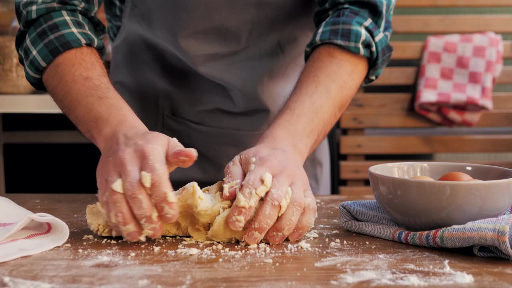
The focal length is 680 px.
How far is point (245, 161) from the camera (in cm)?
94.2
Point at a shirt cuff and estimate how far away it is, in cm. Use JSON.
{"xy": [54, 41], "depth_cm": 108.1}
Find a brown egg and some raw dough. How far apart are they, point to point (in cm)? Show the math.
Brown egg: at (455, 177), depth: about 91.8 cm
Raw dough: at (191, 213), depth: about 92.9 cm
Difference in the image plane: about 36.3 cm
Depth difference = 92.9 - 91.8 = 1.1 cm
Distance = sqrt(difference in the image plane^2 + depth difference^2) = sqrt(36.3^2 + 1.1^2) = 36.3 cm
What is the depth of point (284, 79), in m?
1.31
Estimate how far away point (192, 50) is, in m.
1.26
